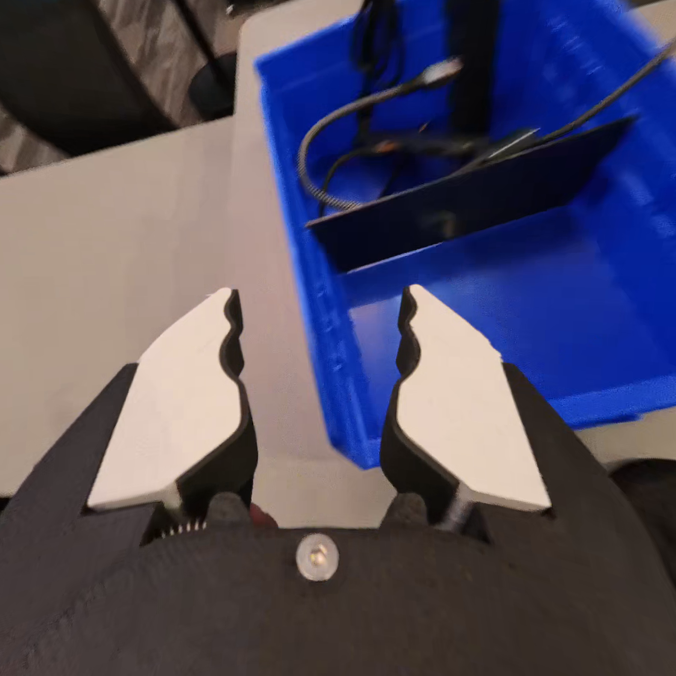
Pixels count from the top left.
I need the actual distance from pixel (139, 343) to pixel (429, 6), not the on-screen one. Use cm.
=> Around 47.7 cm, point to point.
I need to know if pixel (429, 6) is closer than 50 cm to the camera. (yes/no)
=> Yes.
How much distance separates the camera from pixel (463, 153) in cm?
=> Pixel (463, 153) sits about 24.1 cm away.
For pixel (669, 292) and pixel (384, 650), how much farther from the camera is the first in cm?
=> Close to 16.6 cm.
